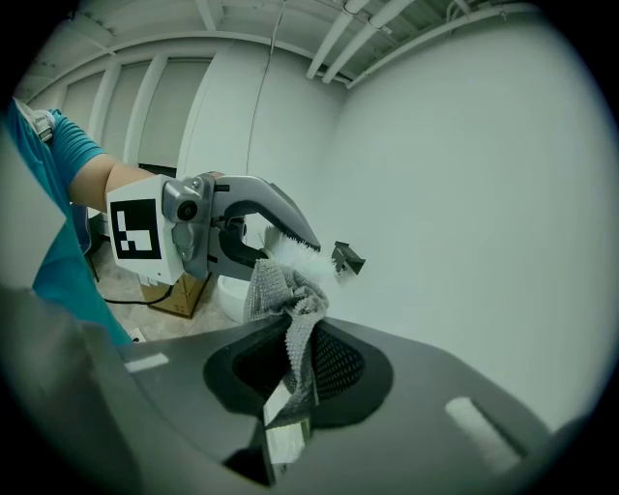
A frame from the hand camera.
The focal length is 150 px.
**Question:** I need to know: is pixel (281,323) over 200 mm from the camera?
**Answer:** no

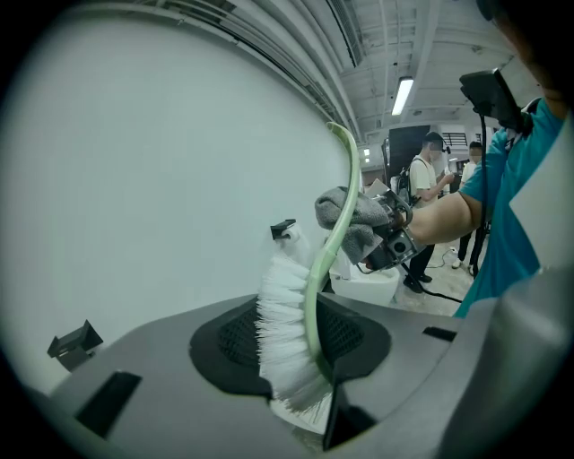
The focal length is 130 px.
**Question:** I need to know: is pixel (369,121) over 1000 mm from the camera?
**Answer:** yes

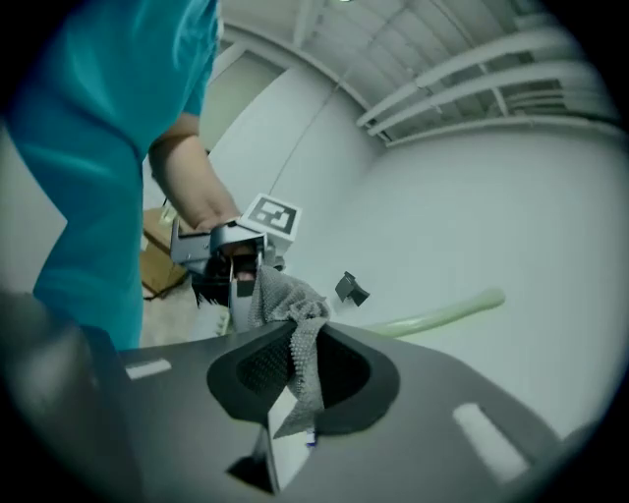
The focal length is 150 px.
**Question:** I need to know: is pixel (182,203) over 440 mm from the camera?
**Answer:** no

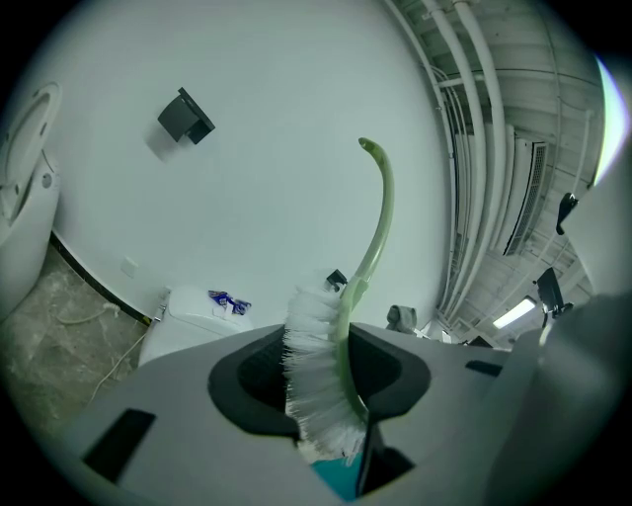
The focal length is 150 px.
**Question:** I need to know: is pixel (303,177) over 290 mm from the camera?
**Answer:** yes

